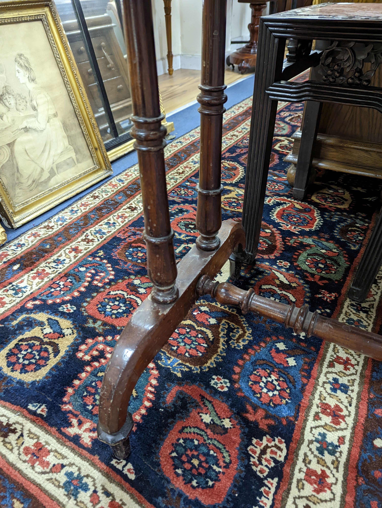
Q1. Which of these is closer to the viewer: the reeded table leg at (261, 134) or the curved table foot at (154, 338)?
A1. the curved table foot

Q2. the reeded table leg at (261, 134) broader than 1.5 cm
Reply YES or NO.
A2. YES

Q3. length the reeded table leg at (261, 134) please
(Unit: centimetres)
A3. roughly 44.0 cm

